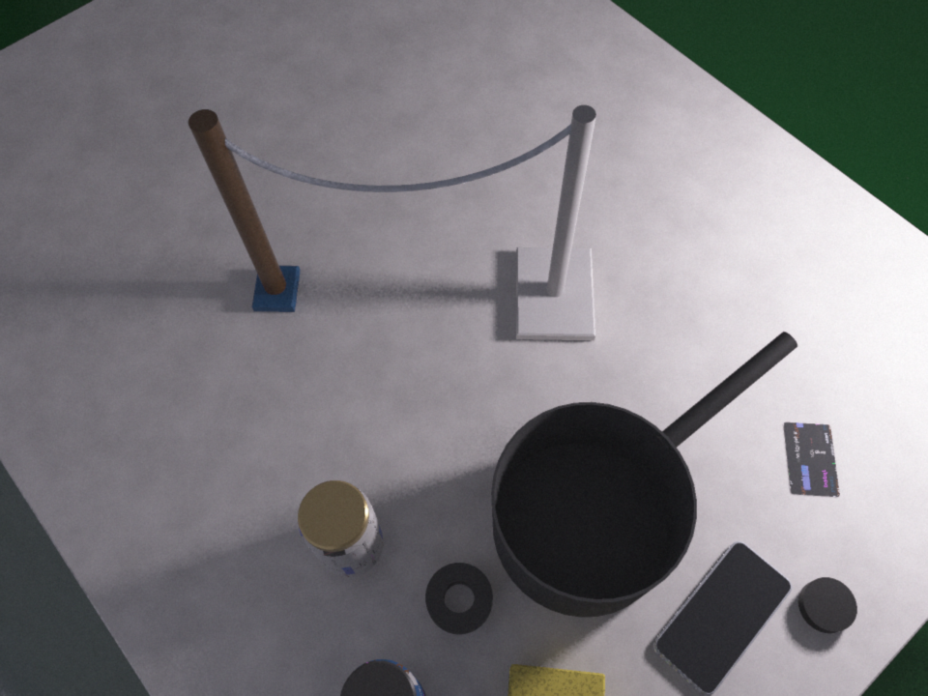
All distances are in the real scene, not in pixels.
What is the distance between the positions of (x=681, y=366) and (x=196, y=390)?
58.1cm

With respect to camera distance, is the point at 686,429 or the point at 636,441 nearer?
the point at 686,429

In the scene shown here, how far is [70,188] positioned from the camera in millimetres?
1119

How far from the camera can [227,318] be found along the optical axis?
1027 mm

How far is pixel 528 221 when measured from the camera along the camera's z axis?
1.083m

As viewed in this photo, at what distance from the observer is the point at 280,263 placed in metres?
1.061

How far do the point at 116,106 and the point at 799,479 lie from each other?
103.9cm

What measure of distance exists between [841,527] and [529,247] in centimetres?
48.5

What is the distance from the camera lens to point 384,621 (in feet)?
2.836

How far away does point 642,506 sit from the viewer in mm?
910

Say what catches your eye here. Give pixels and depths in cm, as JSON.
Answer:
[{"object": "card", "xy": [811, 459], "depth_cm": 93.3}, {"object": "pot", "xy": [603, 497], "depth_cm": 91.5}]

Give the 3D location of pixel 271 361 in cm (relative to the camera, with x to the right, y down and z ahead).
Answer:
(-23.4, 1.6, 100.0)

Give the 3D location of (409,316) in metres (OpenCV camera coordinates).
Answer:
(-0.068, -0.039, 1.024)

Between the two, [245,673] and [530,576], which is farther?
[245,673]

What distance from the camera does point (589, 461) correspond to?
0.933 m

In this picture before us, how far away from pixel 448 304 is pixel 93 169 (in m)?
0.537

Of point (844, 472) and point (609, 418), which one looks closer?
point (609, 418)

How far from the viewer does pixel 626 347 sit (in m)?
1.000
